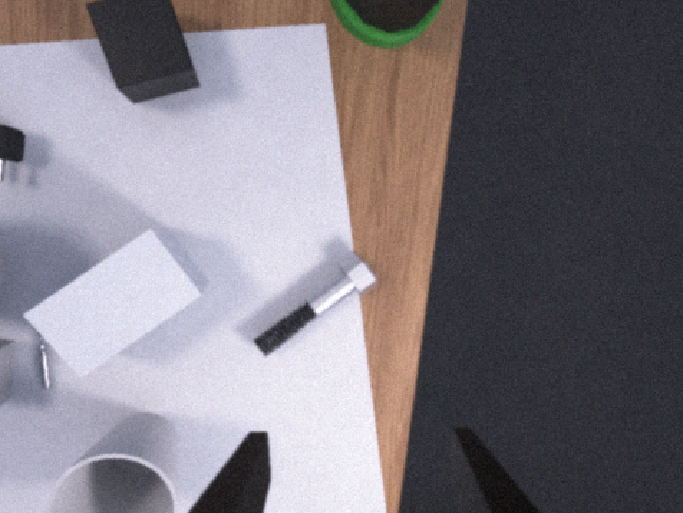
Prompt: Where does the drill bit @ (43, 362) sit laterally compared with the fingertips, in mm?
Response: 246mm left

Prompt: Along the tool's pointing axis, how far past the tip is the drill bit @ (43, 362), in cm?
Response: Approx. 25.7cm

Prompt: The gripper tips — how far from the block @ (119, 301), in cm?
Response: Approx. 26.8cm

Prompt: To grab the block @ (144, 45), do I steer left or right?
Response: Left

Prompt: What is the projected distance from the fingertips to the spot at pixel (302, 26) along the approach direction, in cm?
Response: Approx. 32.4cm

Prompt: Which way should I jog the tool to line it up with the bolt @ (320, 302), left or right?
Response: Left

